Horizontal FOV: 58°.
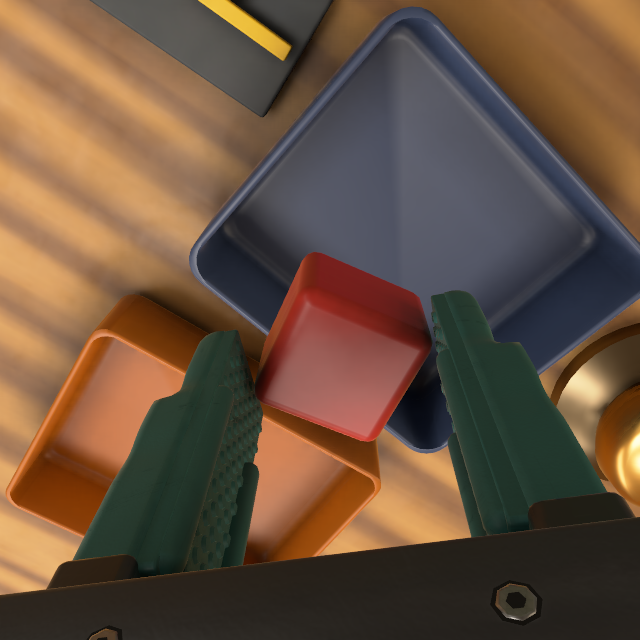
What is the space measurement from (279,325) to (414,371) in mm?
36

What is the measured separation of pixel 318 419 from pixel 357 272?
0.132 ft

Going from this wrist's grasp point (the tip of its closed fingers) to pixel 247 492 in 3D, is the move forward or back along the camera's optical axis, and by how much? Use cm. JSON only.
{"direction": "back", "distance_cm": 2.6}

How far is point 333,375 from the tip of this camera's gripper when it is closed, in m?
0.013

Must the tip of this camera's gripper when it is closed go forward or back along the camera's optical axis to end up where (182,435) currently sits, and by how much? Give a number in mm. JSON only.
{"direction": "back", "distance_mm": 43}

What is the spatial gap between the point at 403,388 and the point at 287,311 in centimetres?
3.5

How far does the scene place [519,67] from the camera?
0.991 feet

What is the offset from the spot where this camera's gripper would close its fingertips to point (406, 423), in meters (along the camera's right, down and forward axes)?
(0.046, 0.052, 0.189)

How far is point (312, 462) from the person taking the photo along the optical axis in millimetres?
417

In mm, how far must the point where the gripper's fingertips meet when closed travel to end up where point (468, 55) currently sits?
156

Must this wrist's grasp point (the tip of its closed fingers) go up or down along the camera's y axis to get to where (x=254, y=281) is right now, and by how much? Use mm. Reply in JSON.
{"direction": "up", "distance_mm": 32}

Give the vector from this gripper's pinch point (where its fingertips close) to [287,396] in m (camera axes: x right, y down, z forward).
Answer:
(-0.014, 0.009, -0.009)

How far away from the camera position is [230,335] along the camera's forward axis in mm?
147

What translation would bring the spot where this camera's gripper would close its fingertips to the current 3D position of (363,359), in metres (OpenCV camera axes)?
(0.005, 0.000, -0.014)

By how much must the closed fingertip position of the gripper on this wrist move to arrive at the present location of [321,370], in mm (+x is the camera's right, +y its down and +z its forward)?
(-6, 2, -12)

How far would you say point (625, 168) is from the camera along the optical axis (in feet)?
1.060

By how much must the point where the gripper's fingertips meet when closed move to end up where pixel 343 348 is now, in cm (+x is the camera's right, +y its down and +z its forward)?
(0.0, -0.3, -1.5)

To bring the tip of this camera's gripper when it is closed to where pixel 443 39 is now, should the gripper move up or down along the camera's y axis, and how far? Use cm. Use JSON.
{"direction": "up", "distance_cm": 12.5}

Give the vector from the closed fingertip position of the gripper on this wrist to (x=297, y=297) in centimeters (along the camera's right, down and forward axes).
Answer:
(-1.1, -1.5, -1.8)

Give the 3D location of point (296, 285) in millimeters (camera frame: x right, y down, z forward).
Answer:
(-6, -9, 144)
